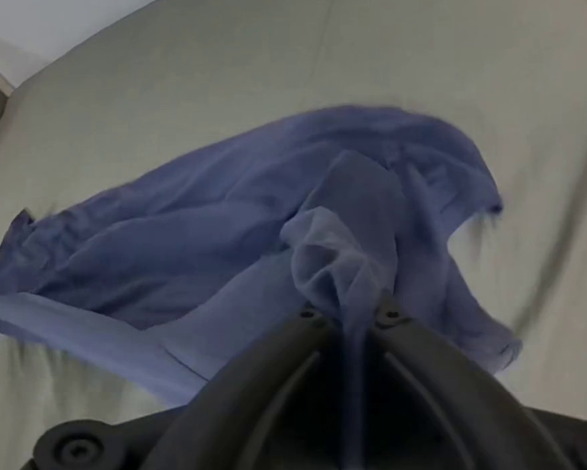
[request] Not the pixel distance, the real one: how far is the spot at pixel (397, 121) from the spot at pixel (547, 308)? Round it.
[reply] Approx. 0.18 m
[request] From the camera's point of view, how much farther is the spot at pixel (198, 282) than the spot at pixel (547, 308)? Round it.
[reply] Approx. 0.11 m
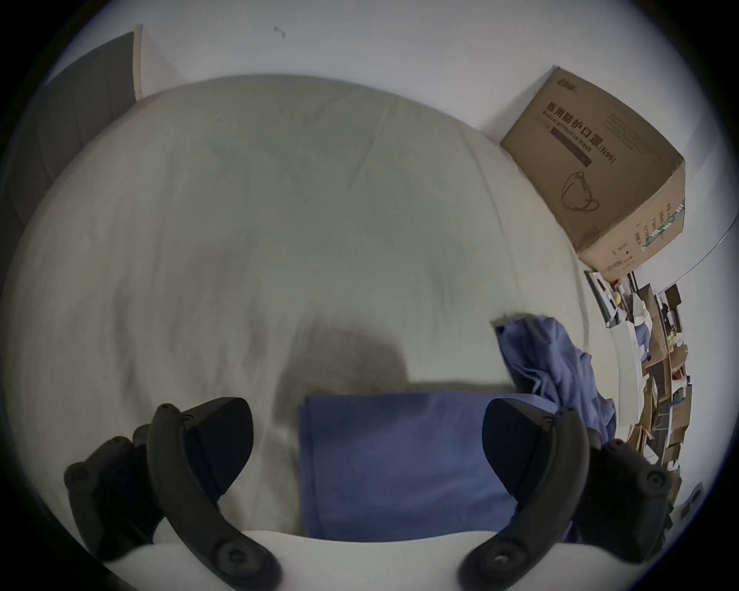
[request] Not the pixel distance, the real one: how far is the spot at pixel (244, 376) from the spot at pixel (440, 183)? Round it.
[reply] Approx. 0.31 m
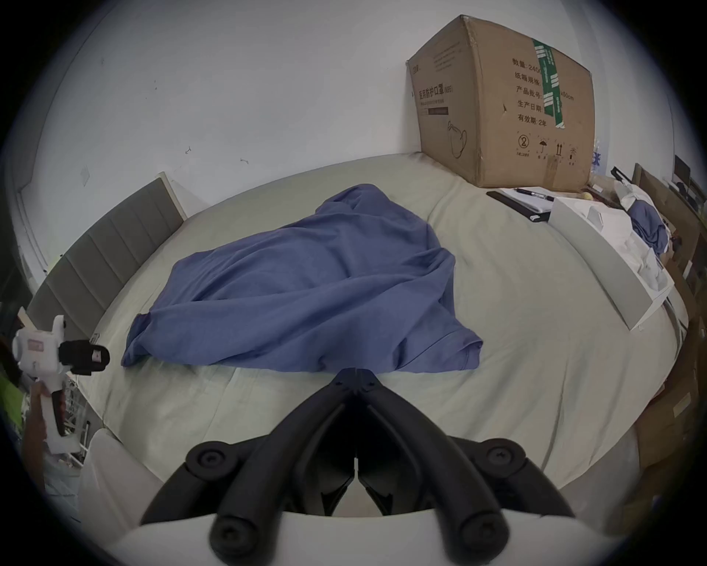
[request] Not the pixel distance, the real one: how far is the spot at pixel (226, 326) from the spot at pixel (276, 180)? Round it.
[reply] Approx. 0.99 m
